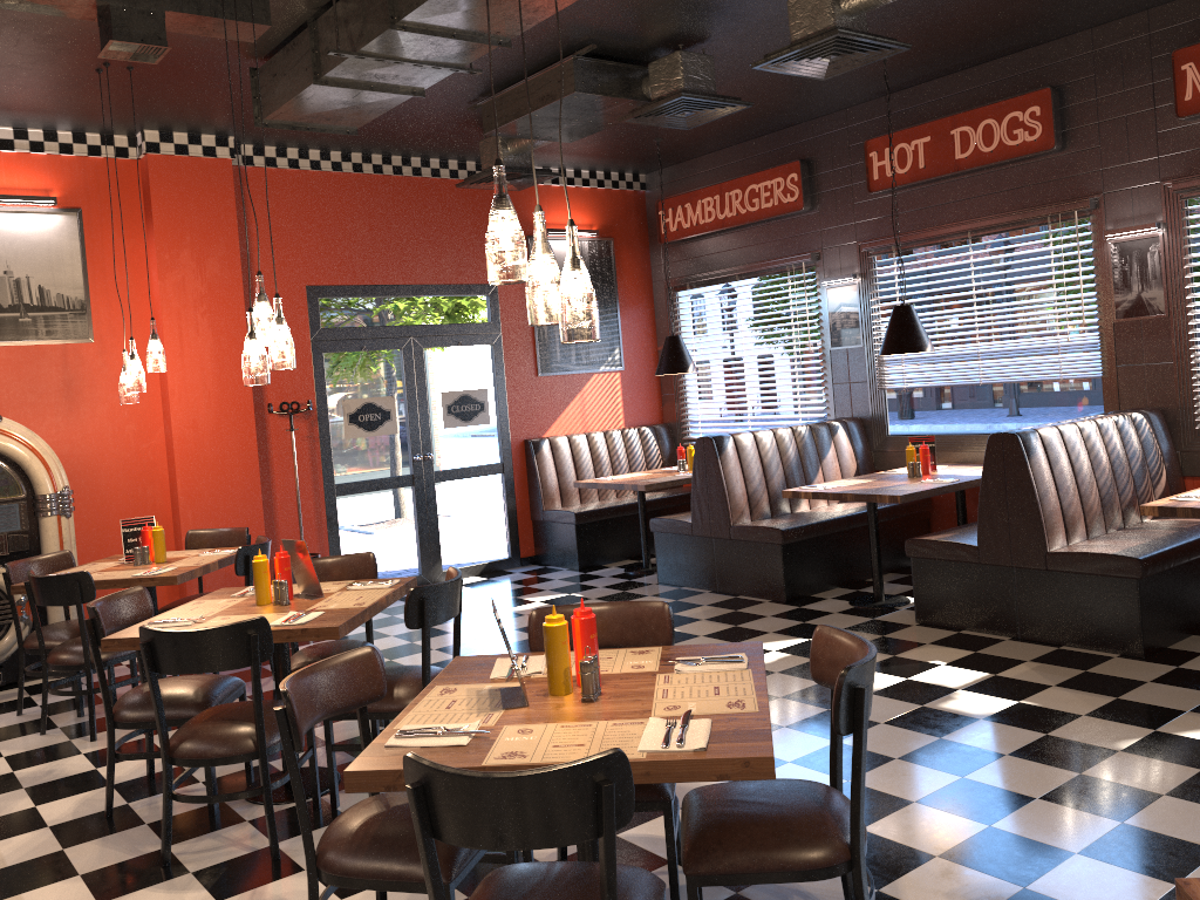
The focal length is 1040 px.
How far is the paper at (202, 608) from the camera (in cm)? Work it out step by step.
Opposite edges: (153, 620), (251, 599)
Actual span ≈ 43.0 cm
Span in the image = sqrt((251 - 153)^2 + (620 - 599)^2) = 100 px
Distance = focal length * actual span / span in the image = 1040 * 43.0 / 100 = 447.2 cm
